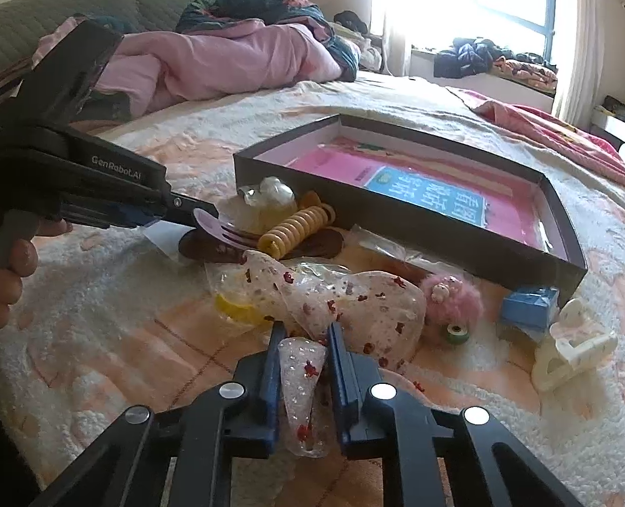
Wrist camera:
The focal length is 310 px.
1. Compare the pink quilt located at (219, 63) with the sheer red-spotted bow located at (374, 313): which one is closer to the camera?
The sheer red-spotted bow is in front.
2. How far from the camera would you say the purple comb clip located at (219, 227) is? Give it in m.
Somewhere near 0.181 meters.
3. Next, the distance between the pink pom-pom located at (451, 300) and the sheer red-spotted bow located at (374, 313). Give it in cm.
They're about 4.3 centimeters apart.
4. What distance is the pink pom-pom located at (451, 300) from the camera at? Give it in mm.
Roughly 138 millimeters.
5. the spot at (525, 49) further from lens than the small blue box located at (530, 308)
Yes.
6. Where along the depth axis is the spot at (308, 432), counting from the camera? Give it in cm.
The camera is 8.4 centimeters from the spot at (308, 432).
